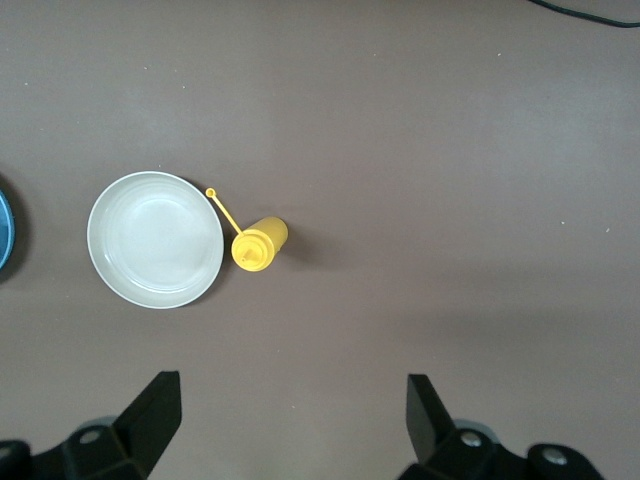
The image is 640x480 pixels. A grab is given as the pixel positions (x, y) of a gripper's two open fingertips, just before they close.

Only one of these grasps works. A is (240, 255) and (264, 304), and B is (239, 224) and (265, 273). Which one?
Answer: B

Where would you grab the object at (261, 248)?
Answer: [[237, 224], [276, 268]]

